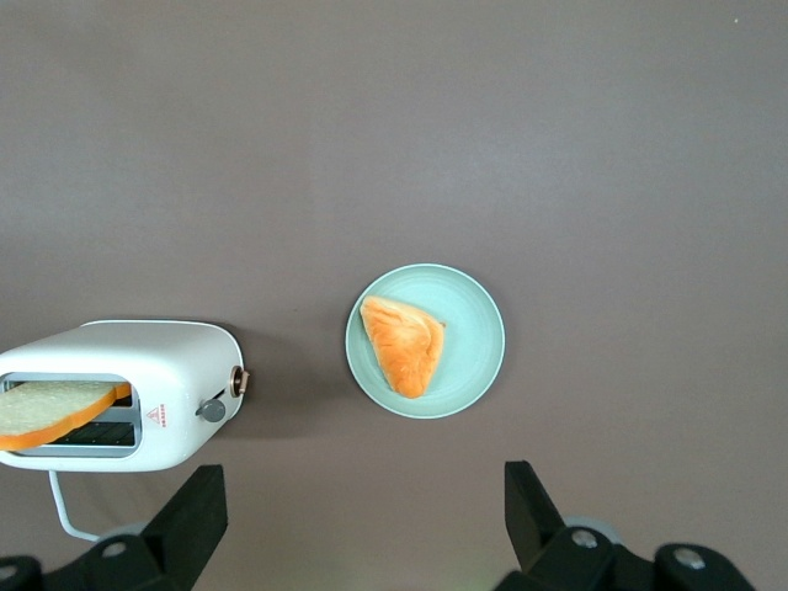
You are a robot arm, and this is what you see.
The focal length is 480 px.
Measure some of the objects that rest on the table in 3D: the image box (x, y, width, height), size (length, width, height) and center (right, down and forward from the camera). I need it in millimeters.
1. light green plate: [346, 263, 159, 156], [198, 198, 16], [41, 60, 611] mm

